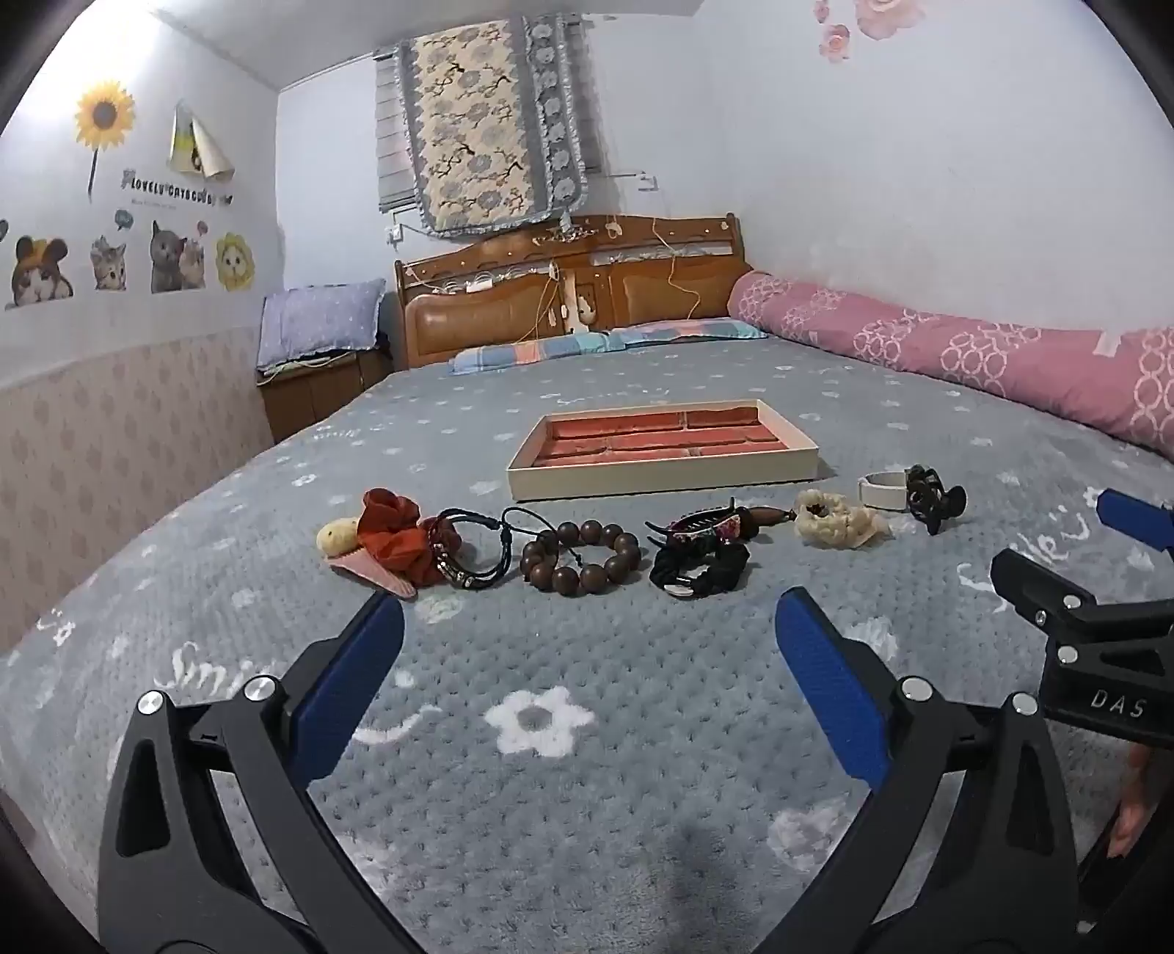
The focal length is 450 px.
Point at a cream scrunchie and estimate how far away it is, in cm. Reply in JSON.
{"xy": [845, 528], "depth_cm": 30.6}
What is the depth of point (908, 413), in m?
0.60
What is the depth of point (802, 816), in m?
0.13
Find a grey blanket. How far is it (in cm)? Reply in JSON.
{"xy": [617, 770], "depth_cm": 17.0}
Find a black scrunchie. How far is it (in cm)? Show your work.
Position in the image: (727, 558)
Edge pixels: (653, 567), (745, 567)
Size in pixels = 745 - 653 = 92 px
True size ≈ 6.5 cm
Distance = focal length * true size / size in pixels = 450 * 6.5 / 92 = 31.8 cm
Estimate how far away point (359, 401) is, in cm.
138.9
